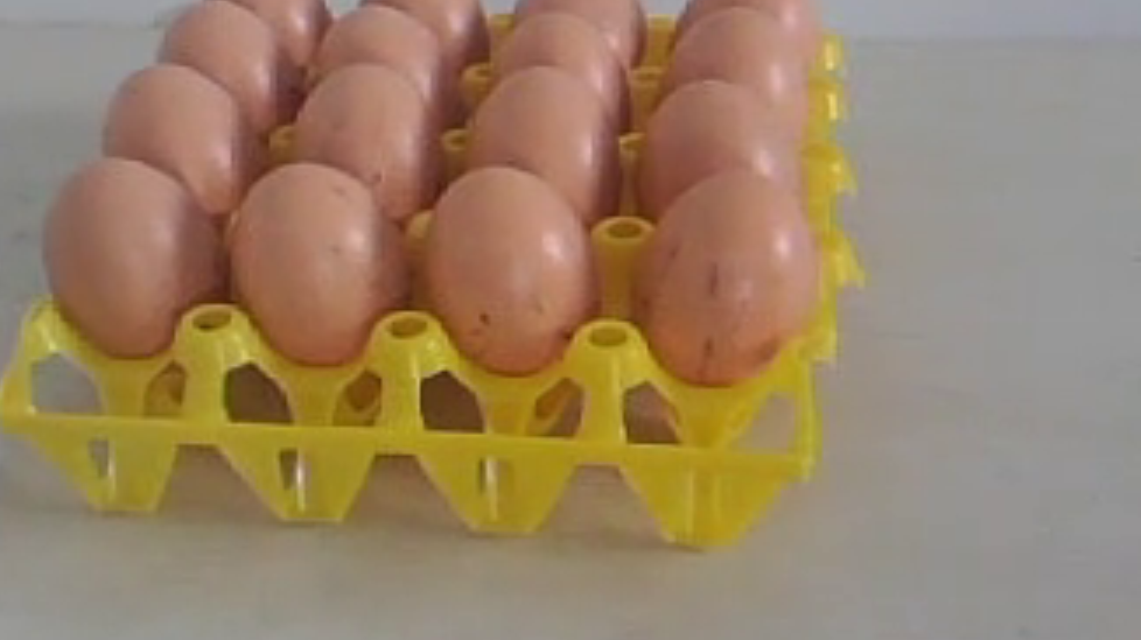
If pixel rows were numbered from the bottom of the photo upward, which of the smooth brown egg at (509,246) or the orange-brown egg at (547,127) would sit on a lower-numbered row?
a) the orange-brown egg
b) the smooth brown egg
b
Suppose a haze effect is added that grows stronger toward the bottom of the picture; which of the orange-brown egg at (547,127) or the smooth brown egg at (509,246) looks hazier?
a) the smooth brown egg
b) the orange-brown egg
a
